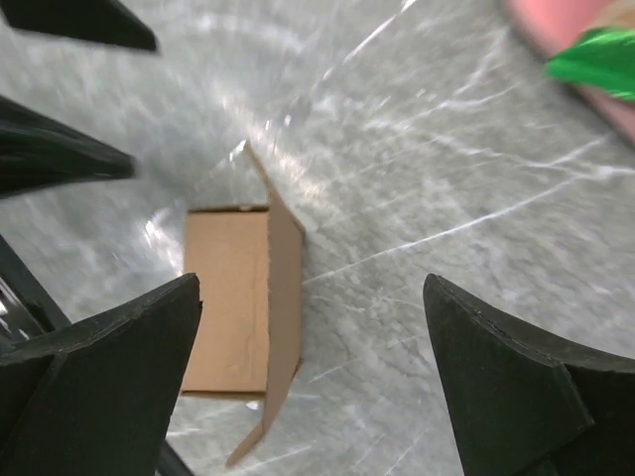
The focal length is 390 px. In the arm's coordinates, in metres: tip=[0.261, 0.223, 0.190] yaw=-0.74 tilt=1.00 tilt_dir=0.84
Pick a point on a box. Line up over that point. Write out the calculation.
Box: at (243, 250)
Going straight down, the gripper lands at: (325, 284)
Error right in the picture ≈ -0.046 m
Error up in the picture ≈ 0.020 m
Picture right, in the arm's axes = (cos(yaw), sin(yaw)) = (cos(-0.74), sin(-0.74)) = (0.738, -0.674)
Picture up, in the arm's axes = (-sin(yaw), cos(yaw)) = (0.674, 0.738)
Move = error right * picture right + error up * picture up = -0.046 * (0.738, -0.674) + 0.020 * (0.674, 0.738) = (-0.020, 0.046) m
Target = tip + move = (0.261, 0.223) + (-0.020, 0.046) = (0.241, 0.269) m
Length of the move = sqrt((-0.020)^2 + 0.046^2) = 0.050 m
Already lined up (within 0.02 m)? 0.050 >= 0.02, so no
